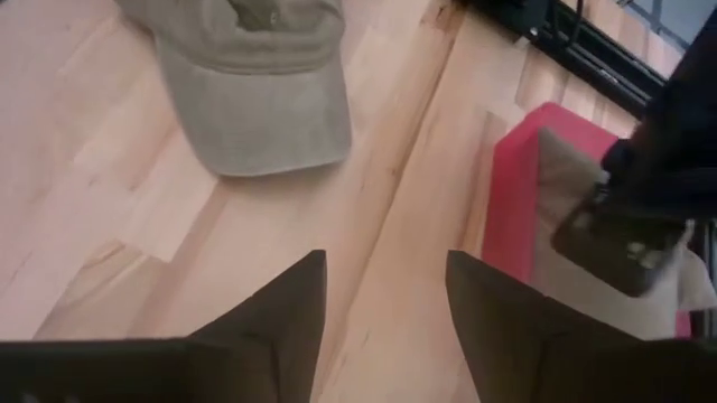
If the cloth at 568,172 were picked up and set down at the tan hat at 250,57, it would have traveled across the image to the left.
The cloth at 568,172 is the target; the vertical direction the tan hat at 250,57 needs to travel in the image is down.
